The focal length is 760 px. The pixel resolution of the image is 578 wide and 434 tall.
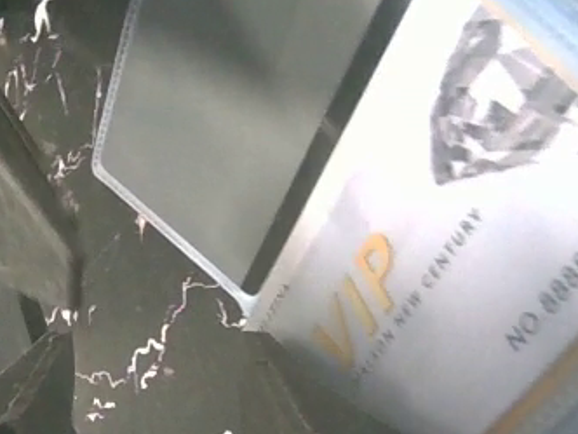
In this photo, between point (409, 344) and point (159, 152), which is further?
point (159, 152)

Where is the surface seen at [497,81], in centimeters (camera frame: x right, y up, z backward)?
(2.6, 1.7, -10.2)

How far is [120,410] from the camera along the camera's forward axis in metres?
0.25

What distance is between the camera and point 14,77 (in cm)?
29.6

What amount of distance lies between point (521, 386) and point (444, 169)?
30 millimetres

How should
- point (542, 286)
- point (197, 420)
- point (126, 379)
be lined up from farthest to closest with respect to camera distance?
1. point (126, 379)
2. point (197, 420)
3. point (542, 286)

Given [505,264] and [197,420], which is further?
[197,420]

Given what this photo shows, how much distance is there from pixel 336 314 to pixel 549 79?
53mm

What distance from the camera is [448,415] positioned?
113 millimetres

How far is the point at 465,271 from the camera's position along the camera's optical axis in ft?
0.35

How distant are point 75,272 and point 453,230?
0.05 meters

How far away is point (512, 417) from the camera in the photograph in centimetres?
10.4

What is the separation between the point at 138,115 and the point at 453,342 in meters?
0.10

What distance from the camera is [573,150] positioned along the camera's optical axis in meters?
0.09

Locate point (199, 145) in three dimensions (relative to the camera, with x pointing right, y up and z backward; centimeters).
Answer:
(-2.0, 1.5, -16.4)

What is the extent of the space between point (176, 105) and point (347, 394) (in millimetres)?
76

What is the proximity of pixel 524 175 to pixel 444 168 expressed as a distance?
0.01 meters

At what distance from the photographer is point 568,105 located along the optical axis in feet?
0.31

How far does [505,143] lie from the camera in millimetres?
101

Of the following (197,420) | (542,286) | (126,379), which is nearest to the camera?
(542,286)

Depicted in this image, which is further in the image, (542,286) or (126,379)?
(126,379)

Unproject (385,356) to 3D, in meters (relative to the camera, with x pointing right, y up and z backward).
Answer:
(0.015, -0.022, -0.122)

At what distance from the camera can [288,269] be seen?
5.55 inches
